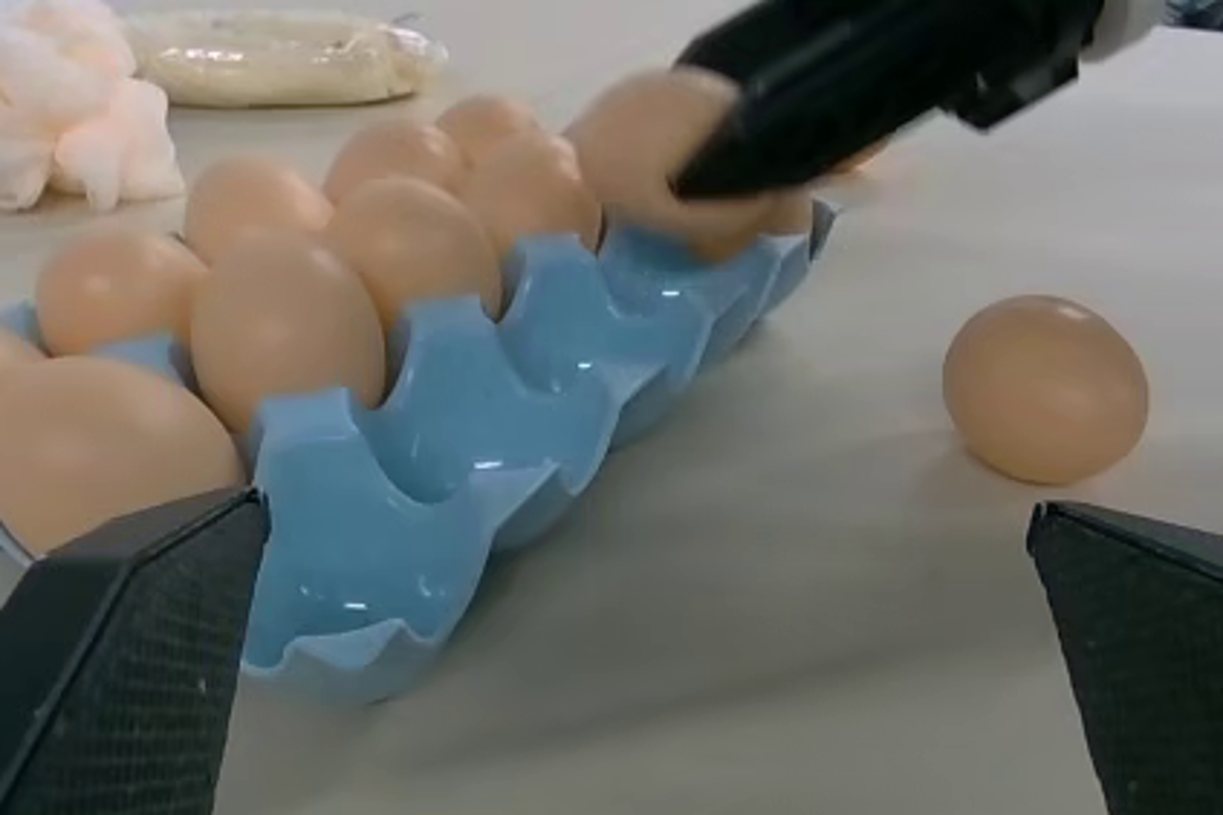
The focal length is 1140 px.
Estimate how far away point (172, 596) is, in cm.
8.0
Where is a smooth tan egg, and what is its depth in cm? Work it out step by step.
Location: (1045, 385)
Endpoints: (943, 390), (1146, 390)
Apparent size = 1146 - 943 = 203 px
True size ≈ 4.1 cm
Depth = focal length * true size / apparent size = 1140 * 4.1 / 203 = 23.0 cm
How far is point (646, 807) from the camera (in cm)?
17.5
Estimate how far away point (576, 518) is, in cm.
24.3
